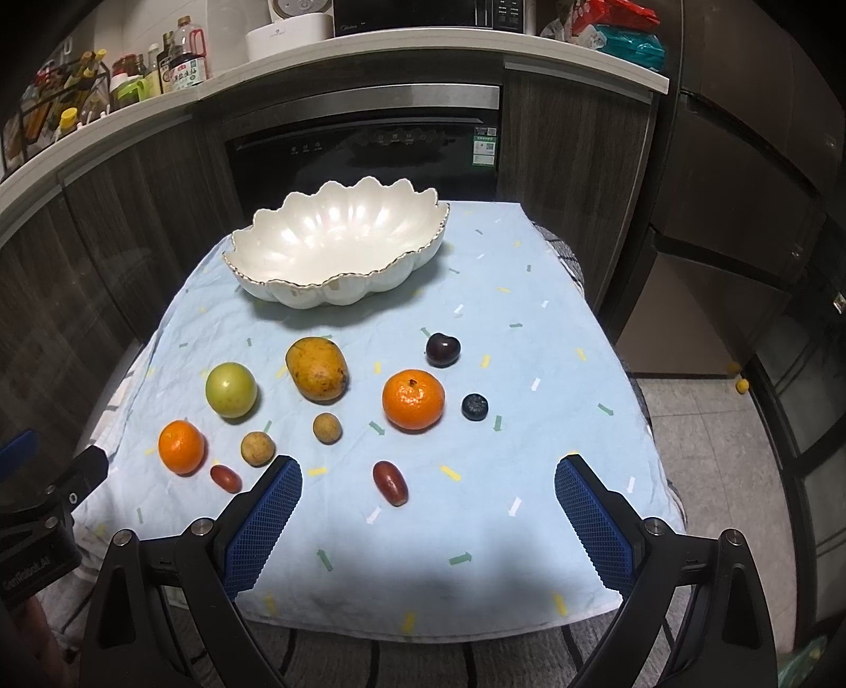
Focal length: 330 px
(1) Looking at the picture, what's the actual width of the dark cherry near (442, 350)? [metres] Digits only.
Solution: 0.030
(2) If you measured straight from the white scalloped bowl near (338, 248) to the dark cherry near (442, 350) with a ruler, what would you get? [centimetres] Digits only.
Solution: 25.0
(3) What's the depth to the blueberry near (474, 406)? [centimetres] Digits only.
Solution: 24.9
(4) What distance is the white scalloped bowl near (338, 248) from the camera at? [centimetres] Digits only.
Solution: 42.6
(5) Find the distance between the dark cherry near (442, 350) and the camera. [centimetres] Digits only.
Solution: 27.8
